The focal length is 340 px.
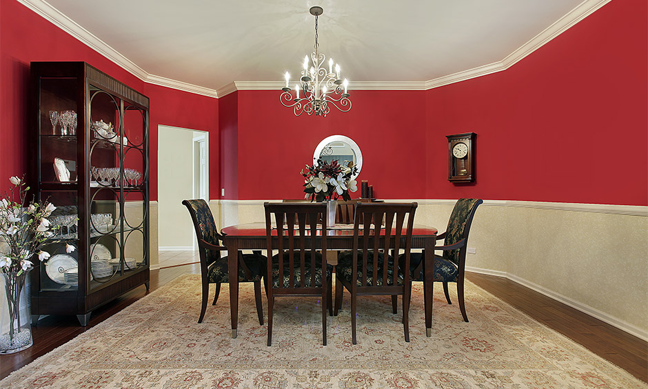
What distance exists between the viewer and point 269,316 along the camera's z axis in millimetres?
2293

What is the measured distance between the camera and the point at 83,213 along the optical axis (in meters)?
2.68

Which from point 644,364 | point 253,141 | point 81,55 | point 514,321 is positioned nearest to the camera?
point 644,364

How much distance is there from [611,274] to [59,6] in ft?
16.9

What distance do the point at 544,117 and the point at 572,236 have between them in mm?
1272

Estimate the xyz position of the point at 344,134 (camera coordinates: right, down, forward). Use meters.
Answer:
(0.30, -0.90, 5.04)

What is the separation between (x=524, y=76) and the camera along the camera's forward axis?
386 cm

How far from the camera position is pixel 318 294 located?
2.35 meters

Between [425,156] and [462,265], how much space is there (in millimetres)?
2633

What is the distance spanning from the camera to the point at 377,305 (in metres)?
3.09

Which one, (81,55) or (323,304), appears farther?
(81,55)

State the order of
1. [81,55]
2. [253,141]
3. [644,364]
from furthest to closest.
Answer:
1. [253,141]
2. [81,55]
3. [644,364]

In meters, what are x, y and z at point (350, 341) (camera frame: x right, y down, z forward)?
(0.19, 1.02, 2.37)

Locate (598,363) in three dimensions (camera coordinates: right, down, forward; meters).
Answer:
(1.65, 1.02, 2.05)

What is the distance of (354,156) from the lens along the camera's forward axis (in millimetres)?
5035

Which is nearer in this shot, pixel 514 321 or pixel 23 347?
pixel 23 347

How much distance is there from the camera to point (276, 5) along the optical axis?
115 inches

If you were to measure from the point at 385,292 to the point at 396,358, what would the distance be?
16.6 inches

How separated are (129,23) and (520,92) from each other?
421 cm

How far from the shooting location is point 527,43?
3686mm

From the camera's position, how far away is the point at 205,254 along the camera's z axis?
8.79 ft

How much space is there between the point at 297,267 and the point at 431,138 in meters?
3.31

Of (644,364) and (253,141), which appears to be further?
(253,141)
